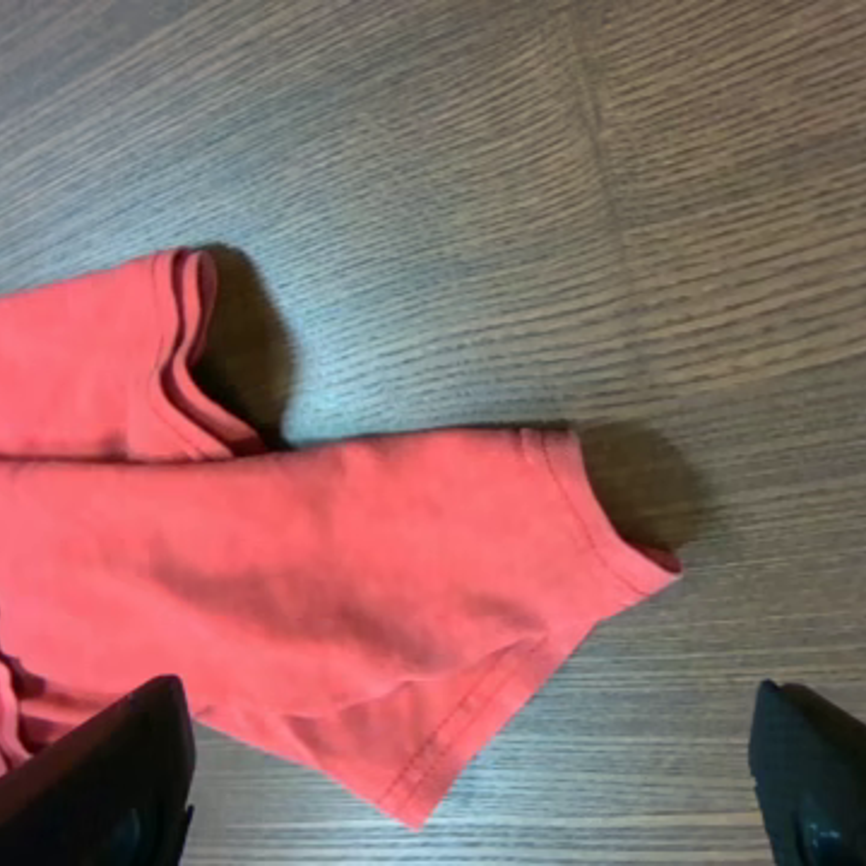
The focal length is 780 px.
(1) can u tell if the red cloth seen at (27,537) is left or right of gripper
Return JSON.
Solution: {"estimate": "left"}
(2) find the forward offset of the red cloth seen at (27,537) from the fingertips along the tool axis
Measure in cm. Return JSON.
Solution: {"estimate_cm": 17.2}
